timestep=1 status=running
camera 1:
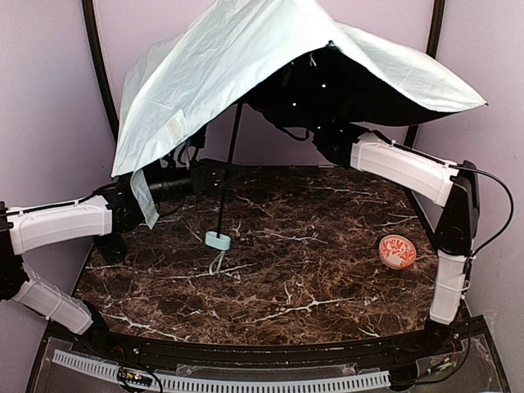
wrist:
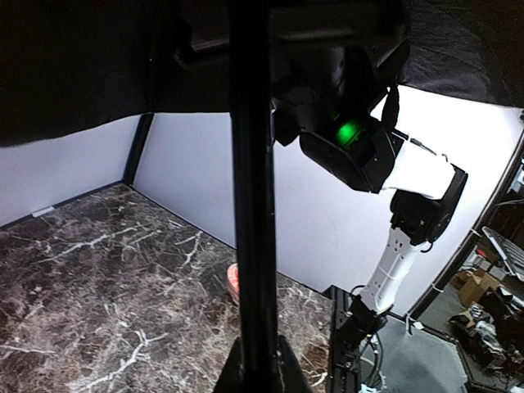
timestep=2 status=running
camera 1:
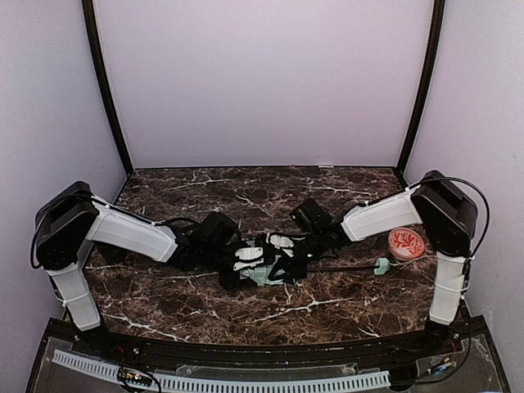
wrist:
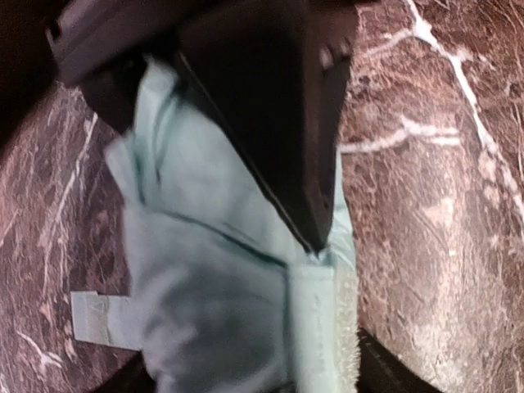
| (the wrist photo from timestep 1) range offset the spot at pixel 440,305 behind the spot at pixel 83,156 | 2.226 m. |
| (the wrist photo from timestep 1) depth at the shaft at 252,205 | 0.058 m. |
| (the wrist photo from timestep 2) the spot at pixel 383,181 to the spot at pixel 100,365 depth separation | 0.048 m. |
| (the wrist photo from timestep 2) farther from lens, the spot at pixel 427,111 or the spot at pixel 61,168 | The spot at pixel 61,168. |
